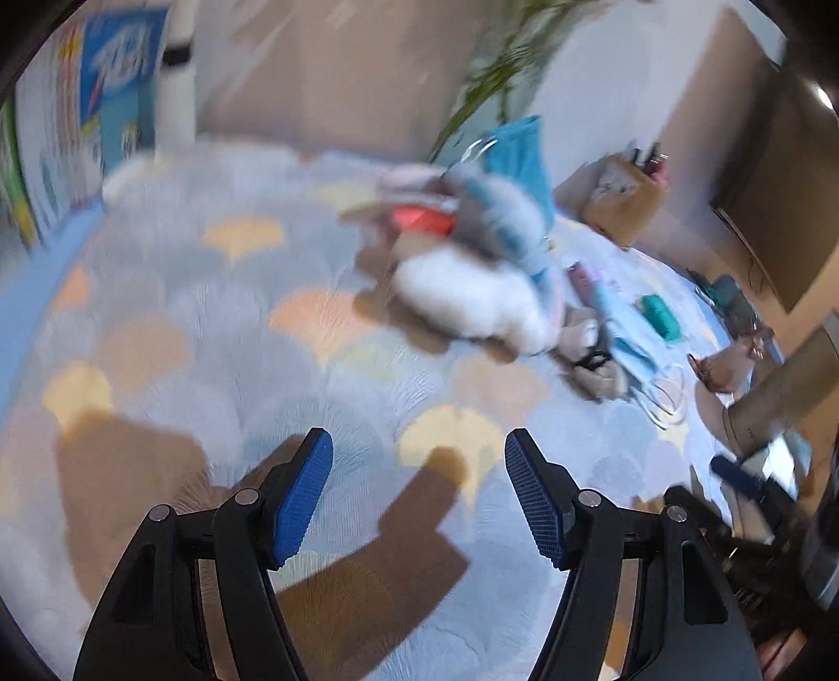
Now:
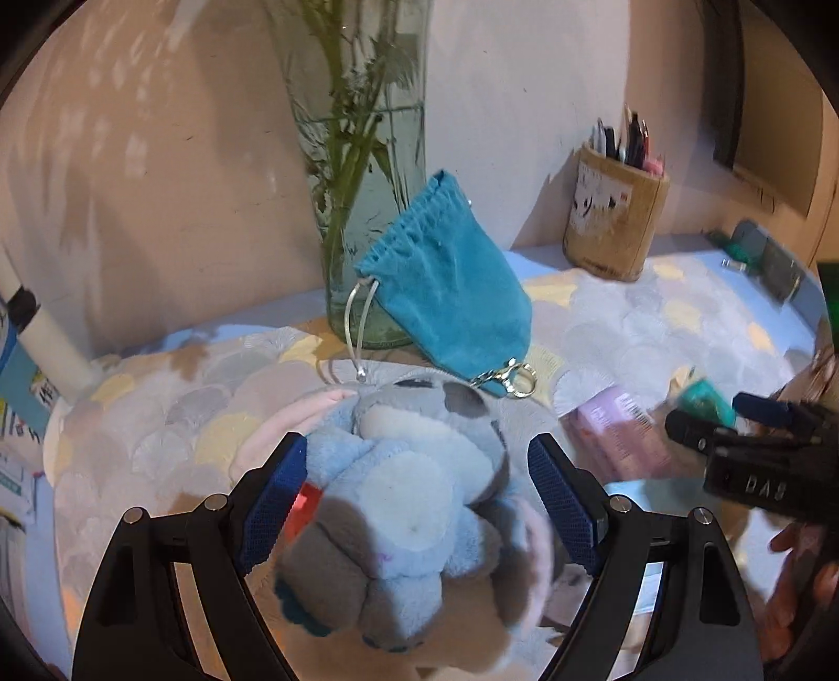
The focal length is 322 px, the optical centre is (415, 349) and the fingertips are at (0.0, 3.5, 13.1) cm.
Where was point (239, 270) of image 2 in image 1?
[364, 121]
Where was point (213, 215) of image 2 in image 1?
[372, 77]
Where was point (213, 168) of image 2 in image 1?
[391, 49]
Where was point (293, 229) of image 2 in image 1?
[417, 113]
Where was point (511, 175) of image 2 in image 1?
[563, 148]
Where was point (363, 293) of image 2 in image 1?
[480, 145]
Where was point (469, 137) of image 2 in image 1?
[548, 113]
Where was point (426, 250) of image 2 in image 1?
[515, 146]
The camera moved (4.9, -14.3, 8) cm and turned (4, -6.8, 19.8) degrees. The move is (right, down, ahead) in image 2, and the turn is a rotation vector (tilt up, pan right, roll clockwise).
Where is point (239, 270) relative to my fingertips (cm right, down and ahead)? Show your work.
Same point in image 1: (364, 121)
Lens distortion: too large to triangulate
Estimated depth ≈ 24.3 cm
Right of the camera ≈ -15.2 cm
Down from the camera ≈ -6.8 cm
Offset = (right, down, depth) - fingertips = (-15.2, -6.8, 24.3) - (0.0, 3.5, 13.1) = (-15.2, -10.3, 11.2) cm
Would the fingertips close on that exact spot? no
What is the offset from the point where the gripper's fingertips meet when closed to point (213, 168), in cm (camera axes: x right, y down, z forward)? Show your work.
Same point in image 1: (391, 49)
Lens distortion: large, but it mostly cancels out here
With the camera's turn undone = (391, 49) rotated by (-4, 6.8, -19.8) degrees = (340, 110)
Disparity in x = 340 - 213 = 127 px
Pixels from centre = 340 - 415 = -75 px
Depth = (focal length × move right - pixels from centre × move ahead) / disparity = (322 × 4.9 - (-75) × 8) / 127 = (1577.8 - (-600)) / 127 = 2177.8 / 127 = 17.1 cm
Right of the camera ≈ -14.6 cm
Down from the camera ≈ -13.0 cm
Offset = (right, down, depth) - fingertips = (-14.6, -13.0, 17.1) - (0.0, 3.5, 13.1) = (-14.6, -16.5, 4.0) cm
Would the fingertips close on that exact spot? no
